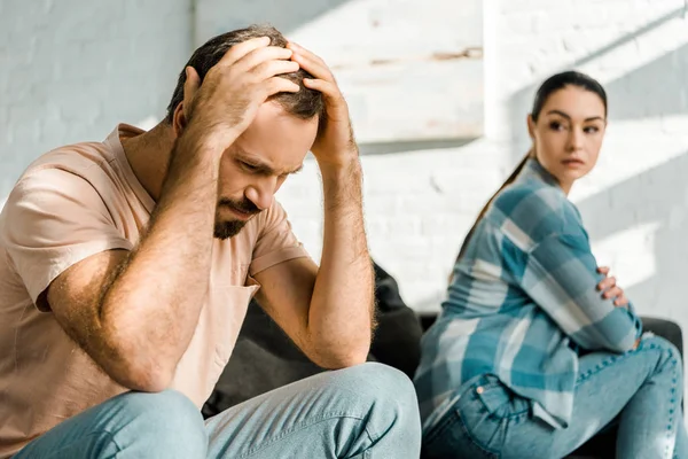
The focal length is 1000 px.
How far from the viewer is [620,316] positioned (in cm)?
237

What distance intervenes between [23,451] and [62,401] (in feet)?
0.47

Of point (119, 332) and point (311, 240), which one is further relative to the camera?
point (311, 240)

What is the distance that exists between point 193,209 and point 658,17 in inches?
94.2

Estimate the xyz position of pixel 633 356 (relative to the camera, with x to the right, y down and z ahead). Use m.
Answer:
(0.69, 0.30, 2.39)

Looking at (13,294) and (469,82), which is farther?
(469,82)

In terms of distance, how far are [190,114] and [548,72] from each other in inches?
84.8

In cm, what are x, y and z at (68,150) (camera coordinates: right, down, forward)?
(-42, -12, 153)

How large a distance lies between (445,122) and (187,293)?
2173 mm

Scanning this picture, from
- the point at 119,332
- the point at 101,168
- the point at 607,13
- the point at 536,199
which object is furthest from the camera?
the point at 607,13

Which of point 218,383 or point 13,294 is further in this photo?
point 218,383

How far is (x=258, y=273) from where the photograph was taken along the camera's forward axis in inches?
70.2

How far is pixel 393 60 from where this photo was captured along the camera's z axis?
346 centimetres

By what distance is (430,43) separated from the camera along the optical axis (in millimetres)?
3420

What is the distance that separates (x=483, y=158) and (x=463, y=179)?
10cm

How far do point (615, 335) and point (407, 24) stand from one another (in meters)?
1.50

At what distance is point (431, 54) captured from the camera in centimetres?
342

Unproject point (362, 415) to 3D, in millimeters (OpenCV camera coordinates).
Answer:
(27, 270, 1453)

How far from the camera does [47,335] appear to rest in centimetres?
146

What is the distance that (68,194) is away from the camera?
143cm

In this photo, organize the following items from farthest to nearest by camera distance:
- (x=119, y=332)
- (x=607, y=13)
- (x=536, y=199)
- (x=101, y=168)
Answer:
(x=607, y=13) → (x=536, y=199) → (x=101, y=168) → (x=119, y=332)

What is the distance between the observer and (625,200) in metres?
3.35

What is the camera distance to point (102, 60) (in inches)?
150
